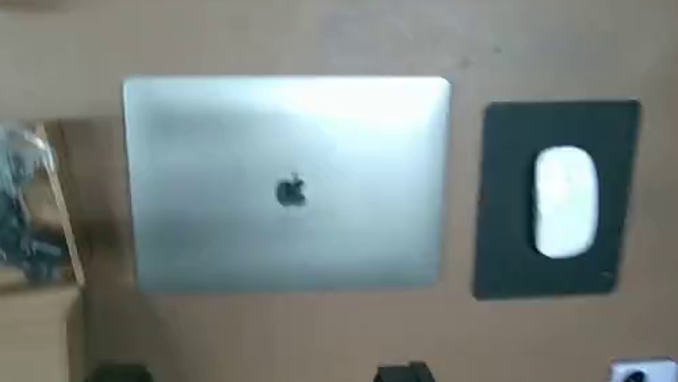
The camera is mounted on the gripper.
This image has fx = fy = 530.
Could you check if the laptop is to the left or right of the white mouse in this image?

left

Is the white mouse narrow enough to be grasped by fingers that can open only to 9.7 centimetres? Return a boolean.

true

